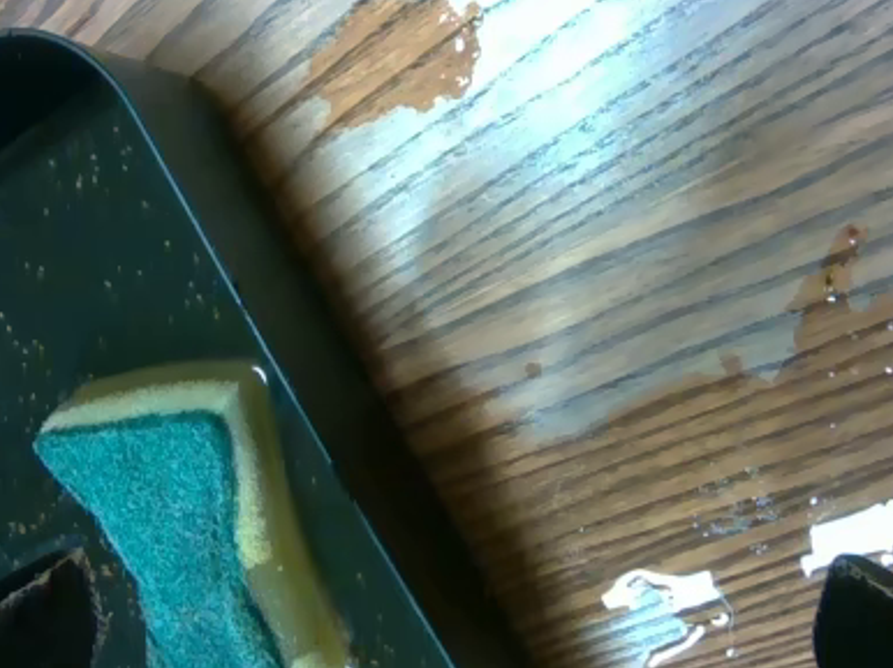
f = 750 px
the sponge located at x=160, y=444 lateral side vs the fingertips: left
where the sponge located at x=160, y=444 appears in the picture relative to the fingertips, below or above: above
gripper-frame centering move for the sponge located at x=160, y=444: 6.8 cm to the left, 2.7 cm down
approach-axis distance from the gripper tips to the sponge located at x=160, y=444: 7.2 cm
